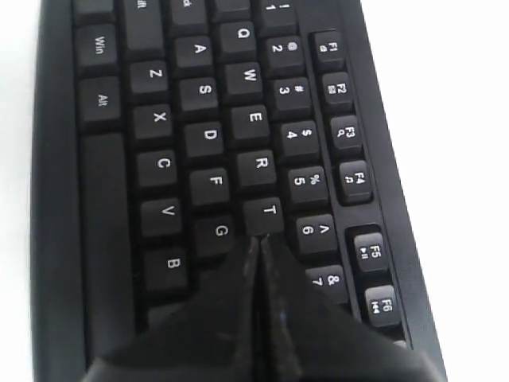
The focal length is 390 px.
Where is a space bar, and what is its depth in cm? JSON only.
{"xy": [108, 272], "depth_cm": 14.1}
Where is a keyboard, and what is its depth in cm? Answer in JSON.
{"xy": [202, 123], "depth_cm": 15.4}
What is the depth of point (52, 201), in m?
0.149
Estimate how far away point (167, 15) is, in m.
0.165
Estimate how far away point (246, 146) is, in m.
0.156
